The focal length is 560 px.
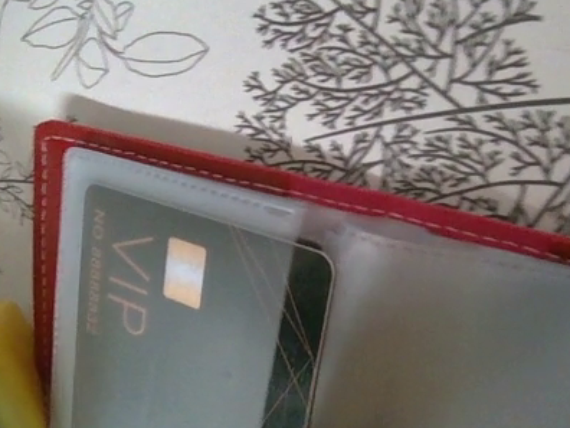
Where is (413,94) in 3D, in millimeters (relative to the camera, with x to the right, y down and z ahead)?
(20, -18, 88)

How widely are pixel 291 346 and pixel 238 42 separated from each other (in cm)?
5.5

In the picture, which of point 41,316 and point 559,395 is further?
point 41,316

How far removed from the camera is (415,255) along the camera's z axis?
0.086 m

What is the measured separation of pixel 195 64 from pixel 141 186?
0.082 ft

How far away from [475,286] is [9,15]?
117 millimetres

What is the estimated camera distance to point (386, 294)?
0.290 feet

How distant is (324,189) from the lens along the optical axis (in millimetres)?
94

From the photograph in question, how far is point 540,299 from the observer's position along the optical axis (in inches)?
3.04

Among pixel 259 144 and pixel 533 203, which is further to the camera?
pixel 259 144

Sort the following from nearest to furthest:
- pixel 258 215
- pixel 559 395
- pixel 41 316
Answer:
pixel 559 395 < pixel 258 215 < pixel 41 316

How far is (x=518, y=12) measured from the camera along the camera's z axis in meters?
0.080

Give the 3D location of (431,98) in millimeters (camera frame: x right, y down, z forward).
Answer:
(22, -18, 87)

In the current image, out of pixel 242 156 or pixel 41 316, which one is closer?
pixel 242 156

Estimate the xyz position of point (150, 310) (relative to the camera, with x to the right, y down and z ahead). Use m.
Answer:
(-0.027, 0.019, 0.112)

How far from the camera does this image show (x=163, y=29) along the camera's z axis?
111mm

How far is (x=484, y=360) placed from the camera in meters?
0.082

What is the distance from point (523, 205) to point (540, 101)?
0.015m

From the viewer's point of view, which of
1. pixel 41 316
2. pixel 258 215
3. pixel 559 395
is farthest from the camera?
pixel 41 316

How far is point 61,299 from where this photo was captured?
0.124 metres

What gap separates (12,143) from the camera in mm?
136

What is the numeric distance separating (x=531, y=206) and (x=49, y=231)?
0.101 metres
